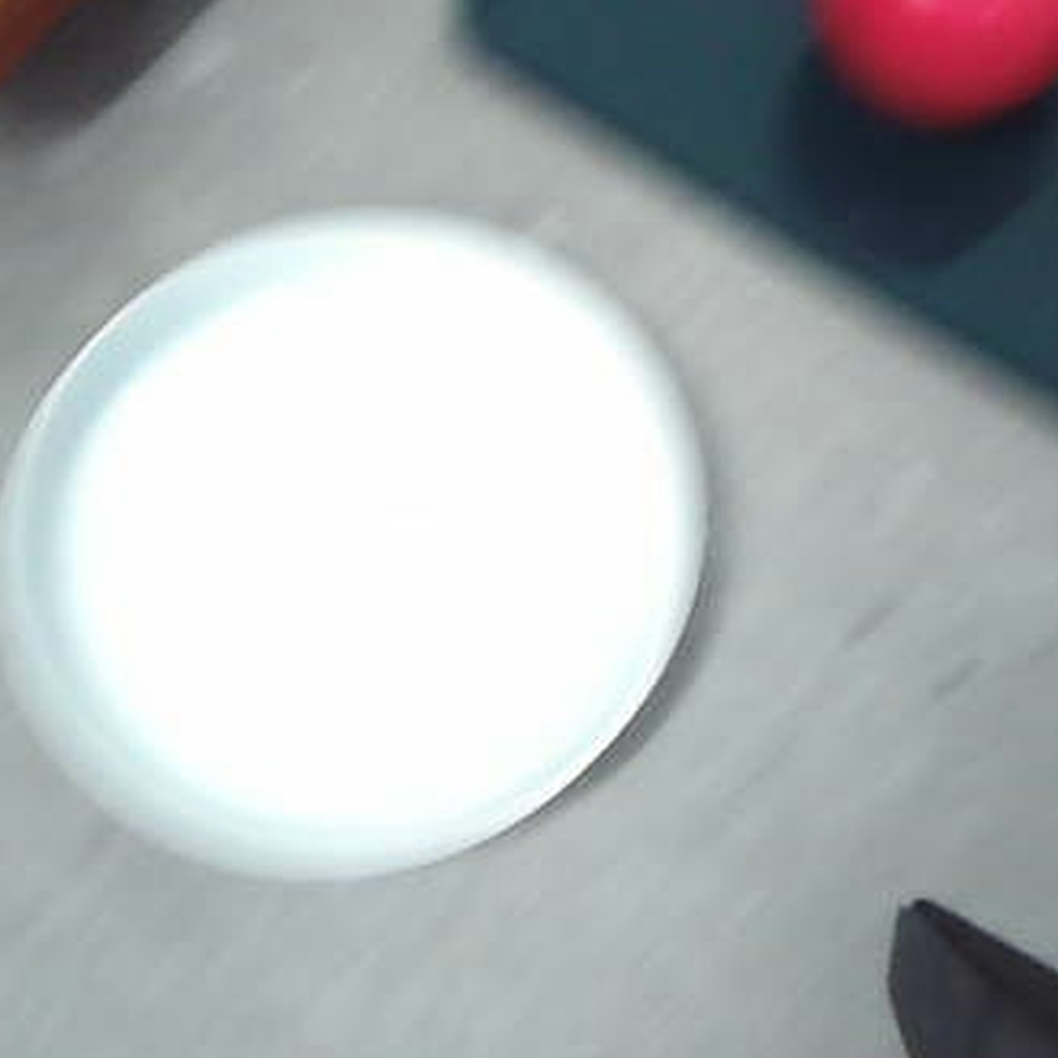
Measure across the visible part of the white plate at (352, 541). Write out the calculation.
Real size ~ 18.3 cm
Edge pixels: (118, 315), (578, 774)
Size in the image = sqrt((578 - 118)**2 + (774 - 315)**2) = 650 px
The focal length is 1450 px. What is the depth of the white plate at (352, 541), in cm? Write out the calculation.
Depth = focal length * real size / size in the image = 1450 * 18.3 / 650 = 40.8 cm
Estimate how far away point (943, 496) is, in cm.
38.3
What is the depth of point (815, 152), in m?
0.415
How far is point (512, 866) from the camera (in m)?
0.369
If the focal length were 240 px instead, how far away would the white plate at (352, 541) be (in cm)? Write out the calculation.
Depth = focal length * real size / size in the image = 240 * 18.3 / 650 = 6.8 cm
